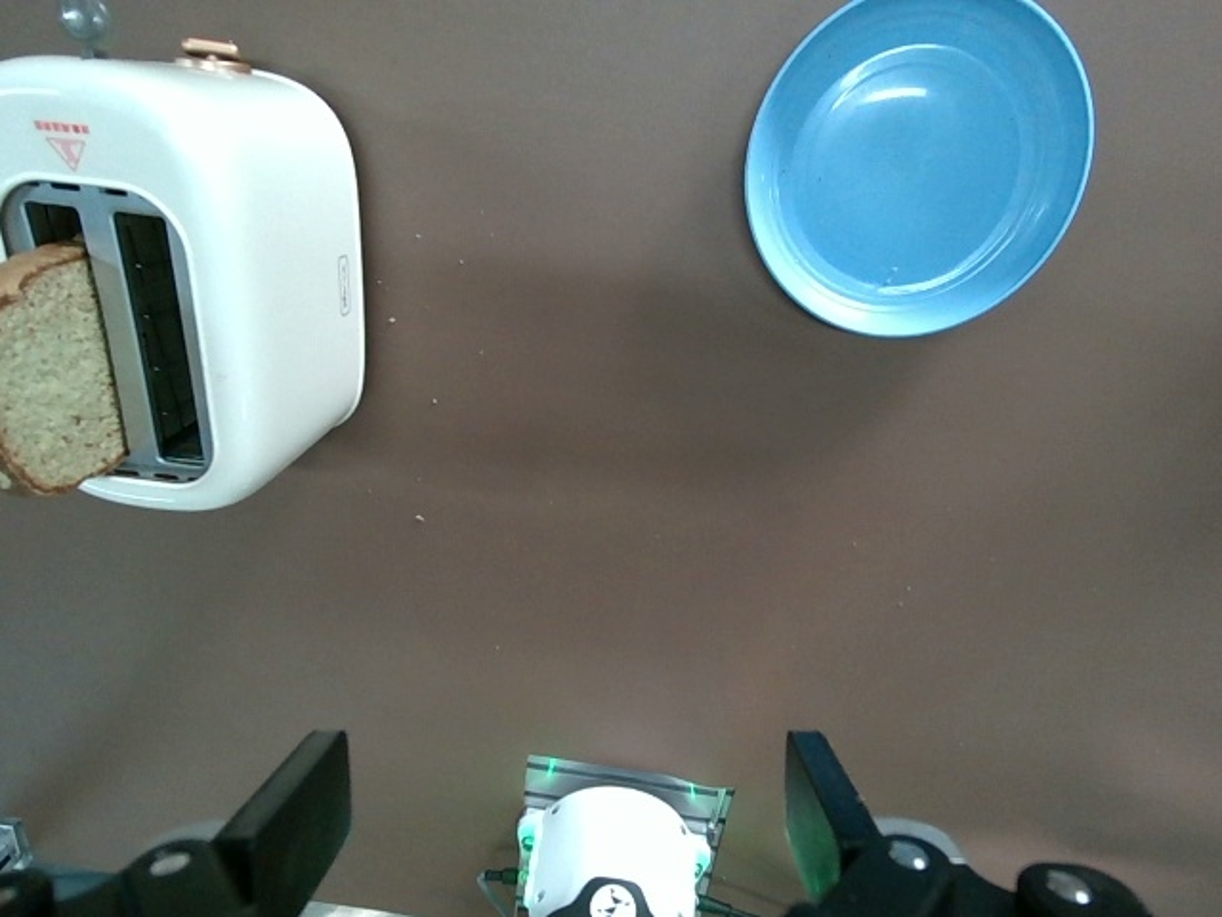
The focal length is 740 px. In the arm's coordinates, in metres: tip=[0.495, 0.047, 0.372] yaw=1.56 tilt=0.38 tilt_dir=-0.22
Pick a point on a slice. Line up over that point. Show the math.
Slice: pixel (62, 421)
Going straight down, the gripper lands at: (645, 307)
Error right in the image ≈ -0.271 m
Error up in the image ≈ -0.004 m
Image right, in the arm's axes = (cos(yaw), sin(yaw)) = (cos(1.56), sin(1.56)) = (0.011, 1.000)
Image up, in the arm's axes = (-sin(yaw), cos(yaw)) = (-1.000, 0.011)
Move = error right × image right + error up × image up = -0.271 × (0.011, 1.000) + (-0.004) × (-1.000, 0.011) = (0.001, -0.271) m
Target = tip + move = (0.495, 0.047) + (0.001, -0.271) = (0.496, -0.224) m
Length of the move = √(0.001² + (-0.271)²) = 0.271 m
Lined up before the move (within 0.02 m)? 0.271 ≥ 0.02, so no
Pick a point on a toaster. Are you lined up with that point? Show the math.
Toaster: pixel (201, 172)
Going straight down, the gripper lands at: (645, 307)
Error right in the image ≈ -0.194 m
Error up in the image ≈ 0.103 m
Image right, in the arm's axes = (cos(yaw), sin(yaw)) = (cos(1.56), sin(1.56)) = (0.011, 1.000)
Image up, in the arm's axes = (-sin(yaw), cos(yaw)) = (-1.000, 0.011)
Move = error right × image right + error up × image up = -0.194 × (0.011, 1.000) + 0.103 × (-1.000, 0.011) = (-0.105, -0.193) m
Target = tip + move = (0.495, 0.047) + (-0.105, -0.193) = (0.390, -0.146) m
Length of the move = √((-0.105)² + (-0.193)²) = 0.220 m
Lined up (within 0.02 m)? 0.220 ≥ 0.02, so no
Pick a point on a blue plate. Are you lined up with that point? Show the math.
Blue plate: pixel (923, 138)
Going straight down, the gripper lands at: (645, 307)
Error right in the image ≈ 0.168 m
Error up in the image ≈ 0.105 m
Image right, in the arm's axes = (cos(yaw), sin(yaw)) = (cos(1.56), sin(1.56)) = (0.011, 1.000)
Image up, in the arm's axes = (-sin(yaw), cos(yaw)) = (-1.000, 0.011)
Move = error right × image right + error up × image up = 0.168 × (0.011, 1.000) + 0.105 × (-1.000, 0.011) = (-0.103, 0.169) m
Target = tip + move = (0.495, 0.047) + (-0.103, 0.169) = (0.392, 0.216) m
Length of the move = √((-0.103)² + 0.169²) = 0.198 m
Lined up (within 0.02 m)? 0.198 ≥ 0.02, so no
